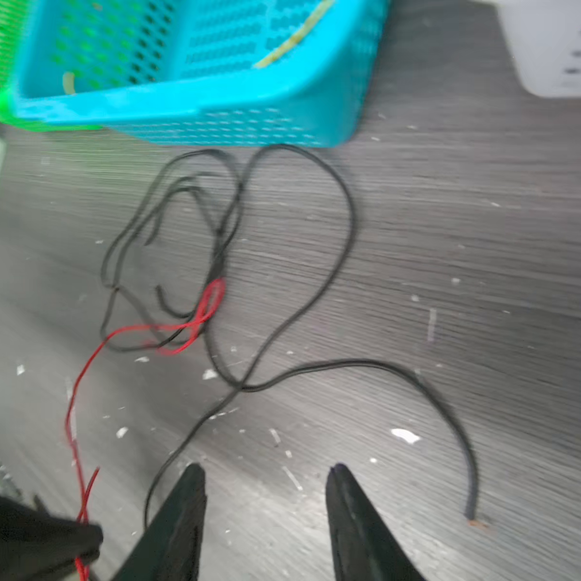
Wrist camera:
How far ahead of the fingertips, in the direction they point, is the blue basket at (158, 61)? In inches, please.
~11 inches

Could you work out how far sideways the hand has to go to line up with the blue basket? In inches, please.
left 4 inches

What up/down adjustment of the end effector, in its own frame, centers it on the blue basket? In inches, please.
up 5 inches

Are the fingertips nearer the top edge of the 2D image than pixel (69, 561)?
yes

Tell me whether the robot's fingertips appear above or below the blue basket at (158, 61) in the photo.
below

